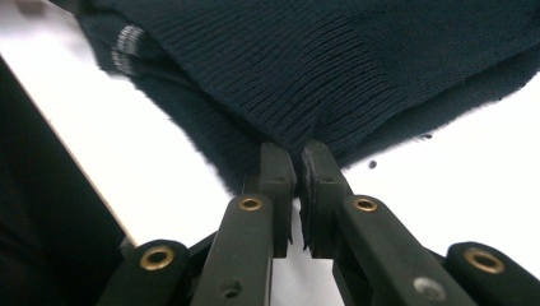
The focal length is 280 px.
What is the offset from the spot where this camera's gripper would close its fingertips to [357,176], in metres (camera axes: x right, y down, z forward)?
(0.028, 0.004, 0.005)

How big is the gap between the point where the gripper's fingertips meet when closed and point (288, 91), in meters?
0.03

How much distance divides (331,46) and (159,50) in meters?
0.08

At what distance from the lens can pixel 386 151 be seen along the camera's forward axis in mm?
128

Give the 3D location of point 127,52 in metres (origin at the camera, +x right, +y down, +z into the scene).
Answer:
(-0.067, -0.048, 0.131)

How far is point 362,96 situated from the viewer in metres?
0.12

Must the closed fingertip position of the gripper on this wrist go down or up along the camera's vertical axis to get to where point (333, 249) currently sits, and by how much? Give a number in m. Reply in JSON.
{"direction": "down", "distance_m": 0.019}

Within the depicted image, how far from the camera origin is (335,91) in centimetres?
11.7

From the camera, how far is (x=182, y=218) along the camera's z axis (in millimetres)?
112

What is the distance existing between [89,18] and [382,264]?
0.563 feet

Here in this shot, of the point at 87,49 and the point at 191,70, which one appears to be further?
the point at 87,49

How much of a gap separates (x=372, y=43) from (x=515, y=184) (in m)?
0.10

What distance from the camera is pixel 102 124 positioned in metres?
0.14

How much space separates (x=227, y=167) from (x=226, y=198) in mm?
12

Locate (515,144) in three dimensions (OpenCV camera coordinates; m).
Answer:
(0.130, -0.004, 0.145)

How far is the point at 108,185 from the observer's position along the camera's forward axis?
119 mm

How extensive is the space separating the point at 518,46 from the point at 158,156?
21.7 cm

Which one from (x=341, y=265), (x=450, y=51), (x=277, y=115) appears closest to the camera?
(x=341, y=265)

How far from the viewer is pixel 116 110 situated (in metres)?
0.14

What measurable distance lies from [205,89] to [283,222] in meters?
0.06

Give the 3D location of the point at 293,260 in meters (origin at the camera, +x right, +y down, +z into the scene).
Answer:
(0.009, 0.042, 0.108)

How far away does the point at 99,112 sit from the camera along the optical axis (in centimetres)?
14.2

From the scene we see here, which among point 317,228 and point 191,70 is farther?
point 191,70

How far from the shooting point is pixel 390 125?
0.13 metres

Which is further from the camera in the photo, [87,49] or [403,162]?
[87,49]

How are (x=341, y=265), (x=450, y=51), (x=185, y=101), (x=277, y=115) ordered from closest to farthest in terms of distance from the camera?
(x=341, y=265)
(x=277, y=115)
(x=185, y=101)
(x=450, y=51)

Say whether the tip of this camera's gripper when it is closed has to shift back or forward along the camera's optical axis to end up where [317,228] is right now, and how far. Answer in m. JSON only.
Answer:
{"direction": "back", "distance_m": 0.037}
